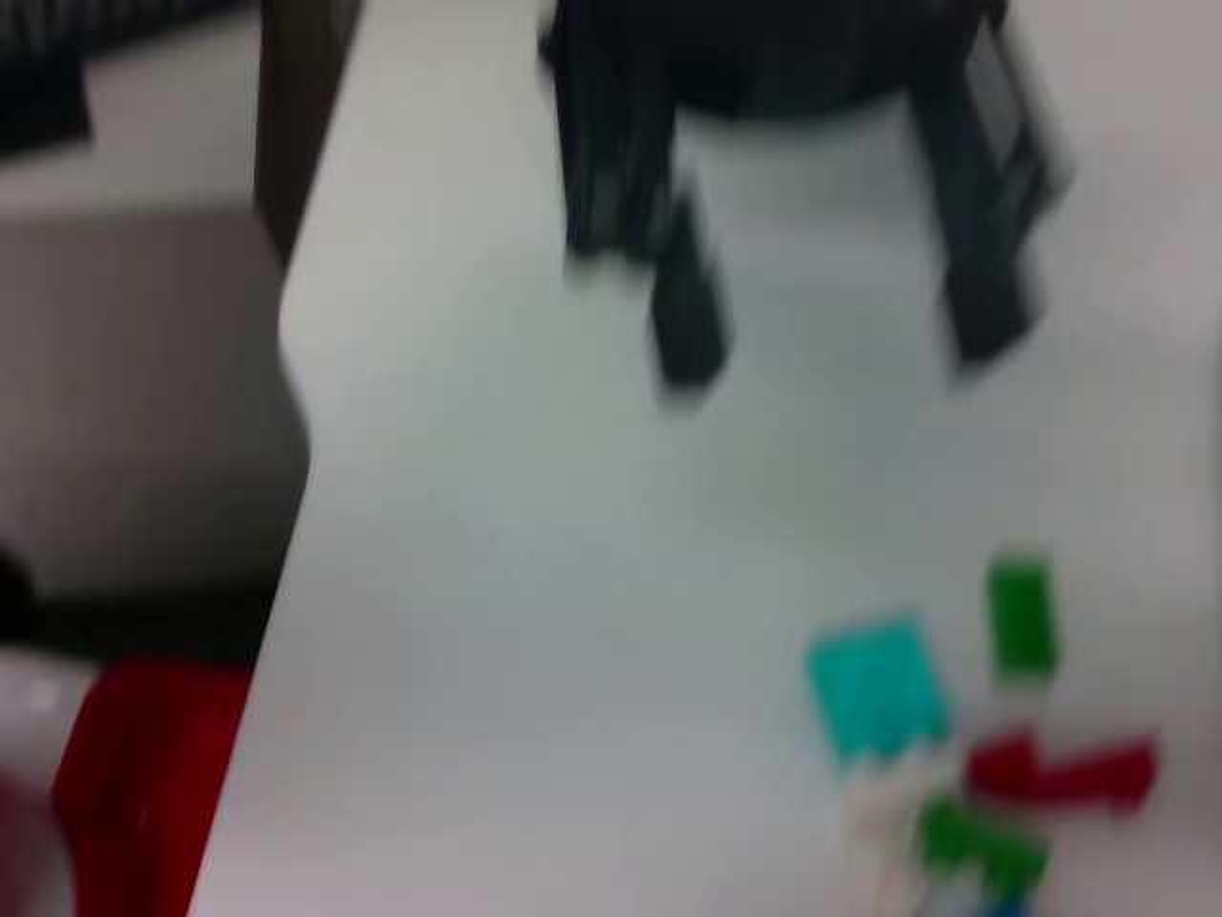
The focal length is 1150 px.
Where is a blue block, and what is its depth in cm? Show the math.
Location: (871, 673)
Edges: (857, 629), (900, 755)
Size in pixels = sqrt((900 - 857)^2 + (755 - 629)^2) = 133 px
Real size: about 3.9 cm
Depth = focal length * real size / size in pixels = 1150 * 3.9 / 133 = 33.7 cm
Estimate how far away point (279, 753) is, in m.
0.337
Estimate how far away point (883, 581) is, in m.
0.362
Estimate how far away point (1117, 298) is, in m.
0.410
